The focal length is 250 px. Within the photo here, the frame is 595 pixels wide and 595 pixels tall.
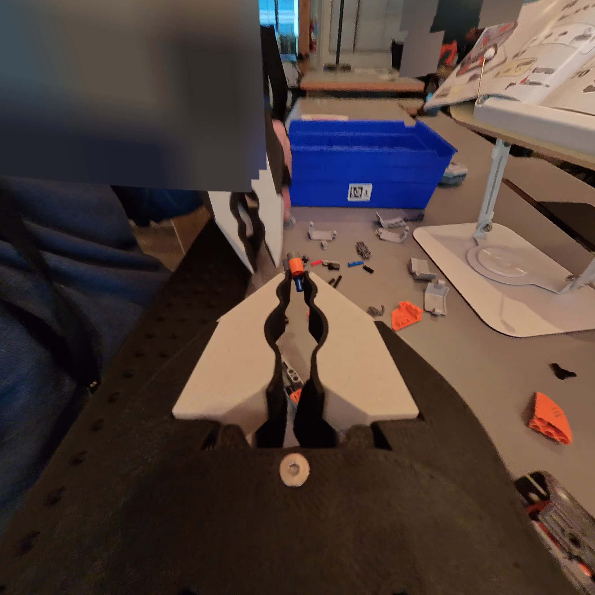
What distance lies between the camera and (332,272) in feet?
1.148

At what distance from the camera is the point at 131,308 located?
0.875ft

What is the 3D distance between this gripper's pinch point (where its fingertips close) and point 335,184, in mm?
355

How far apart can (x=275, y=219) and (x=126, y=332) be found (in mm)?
193

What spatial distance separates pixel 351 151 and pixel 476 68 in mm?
174

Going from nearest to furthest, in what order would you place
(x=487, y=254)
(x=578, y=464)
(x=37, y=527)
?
(x=37, y=527) → (x=578, y=464) → (x=487, y=254)

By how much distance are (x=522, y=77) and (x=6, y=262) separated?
19.00 inches

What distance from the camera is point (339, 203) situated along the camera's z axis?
47.7cm

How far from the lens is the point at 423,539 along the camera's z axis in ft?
0.135

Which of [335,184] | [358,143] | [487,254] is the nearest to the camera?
[487,254]

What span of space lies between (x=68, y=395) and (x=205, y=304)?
135 millimetres

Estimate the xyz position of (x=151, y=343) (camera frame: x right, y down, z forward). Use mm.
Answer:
(-142, 44, 243)

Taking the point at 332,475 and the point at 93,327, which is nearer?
the point at 332,475

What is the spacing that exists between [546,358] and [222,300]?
34.3 centimetres

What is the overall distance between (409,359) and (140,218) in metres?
0.460

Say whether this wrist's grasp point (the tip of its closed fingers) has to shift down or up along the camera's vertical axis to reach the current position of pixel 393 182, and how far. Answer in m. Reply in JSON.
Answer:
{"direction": "up", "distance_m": 0.186}

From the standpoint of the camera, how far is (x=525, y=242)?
0.390m

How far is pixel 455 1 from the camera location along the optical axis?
420.6cm

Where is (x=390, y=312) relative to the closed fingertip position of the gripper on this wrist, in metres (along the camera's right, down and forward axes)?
(0.111, 0.033, 0.145)

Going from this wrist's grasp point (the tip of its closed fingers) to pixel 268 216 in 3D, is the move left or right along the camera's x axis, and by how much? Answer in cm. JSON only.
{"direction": "left", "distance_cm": 2.8}

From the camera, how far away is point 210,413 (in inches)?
2.51

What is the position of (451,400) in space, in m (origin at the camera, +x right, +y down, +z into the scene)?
(0.042, 0.028, 0.067)

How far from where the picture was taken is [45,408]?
7.54 inches

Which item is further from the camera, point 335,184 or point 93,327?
point 335,184

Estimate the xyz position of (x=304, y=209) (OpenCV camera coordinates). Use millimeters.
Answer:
(14, -168, 478)

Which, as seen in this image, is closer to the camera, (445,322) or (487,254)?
(445,322)

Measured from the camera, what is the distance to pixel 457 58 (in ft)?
13.583
